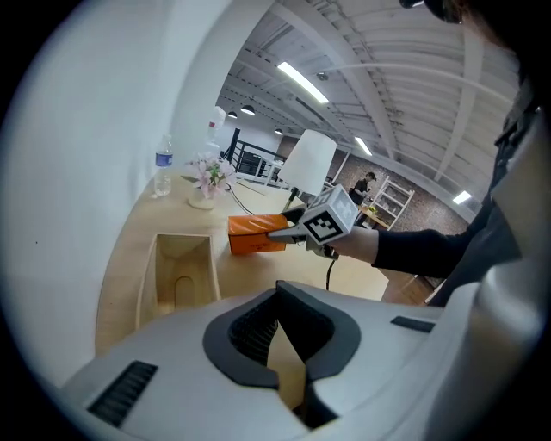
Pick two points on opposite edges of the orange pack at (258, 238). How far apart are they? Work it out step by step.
Physical size ≈ 9.5 cm
Opposite edges: (257, 215), (259, 252)
Size in the image = √((259 - 257)² + (252 - 215)²) = 37 px
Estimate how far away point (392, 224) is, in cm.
341.8
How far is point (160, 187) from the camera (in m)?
0.384
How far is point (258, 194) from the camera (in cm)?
78.0
